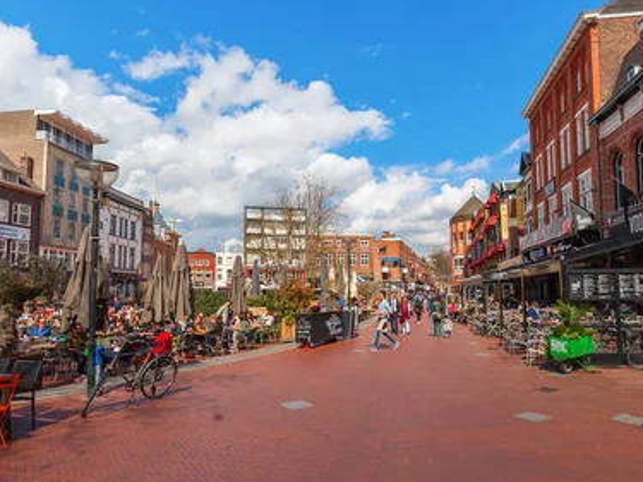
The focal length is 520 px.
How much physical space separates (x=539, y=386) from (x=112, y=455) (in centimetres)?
718

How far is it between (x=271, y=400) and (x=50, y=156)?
43566 mm

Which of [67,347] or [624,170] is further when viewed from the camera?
[624,170]

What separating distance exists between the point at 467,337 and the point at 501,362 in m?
8.88

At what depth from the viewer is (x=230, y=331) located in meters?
16.7

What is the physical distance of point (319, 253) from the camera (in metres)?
38.2

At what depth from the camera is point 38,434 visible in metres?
7.04

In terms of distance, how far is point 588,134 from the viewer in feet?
78.9

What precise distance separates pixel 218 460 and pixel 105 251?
4994 centimetres

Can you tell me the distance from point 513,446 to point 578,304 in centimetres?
1182

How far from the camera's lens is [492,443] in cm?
581

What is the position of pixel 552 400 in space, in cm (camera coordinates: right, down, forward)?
(375, 259, 802)

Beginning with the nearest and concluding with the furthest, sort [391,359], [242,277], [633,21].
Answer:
[391,359] → [242,277] → [633,21]

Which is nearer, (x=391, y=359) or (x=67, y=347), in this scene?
(x=67, y=347)

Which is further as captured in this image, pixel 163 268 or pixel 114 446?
pixel 163 268

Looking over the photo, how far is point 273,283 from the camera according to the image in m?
44.3

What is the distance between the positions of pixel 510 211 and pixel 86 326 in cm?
3824

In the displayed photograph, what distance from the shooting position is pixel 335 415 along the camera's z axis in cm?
749

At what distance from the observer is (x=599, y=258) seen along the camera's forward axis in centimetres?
2260

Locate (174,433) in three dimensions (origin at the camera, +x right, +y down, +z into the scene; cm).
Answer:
(-188, 250, 692)

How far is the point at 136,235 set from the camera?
197 ft

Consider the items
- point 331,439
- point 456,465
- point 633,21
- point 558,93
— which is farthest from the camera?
point 558,93

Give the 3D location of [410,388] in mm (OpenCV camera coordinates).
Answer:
(1679, 2762, 9532)
